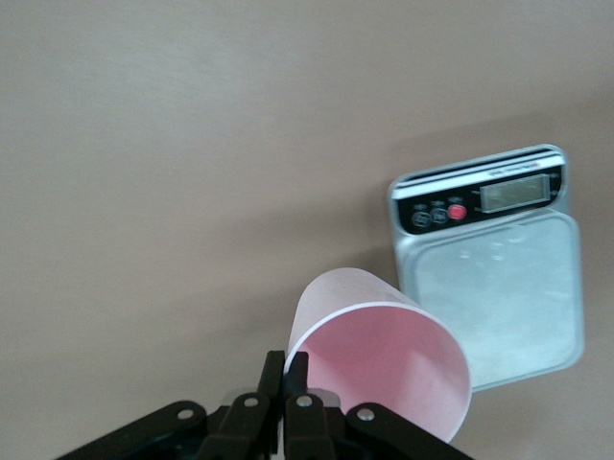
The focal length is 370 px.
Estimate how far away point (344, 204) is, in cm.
30.8
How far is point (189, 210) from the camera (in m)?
0.298
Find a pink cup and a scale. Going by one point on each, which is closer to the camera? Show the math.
Pink cup: pixel (376, 349), depth ≈ 23.7 cm
Scale: pixel (486, 239), depth ≈ 29.2 cm
Depths: 23.7 < 29.2
Closer to the camera: pink cup
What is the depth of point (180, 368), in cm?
33.5
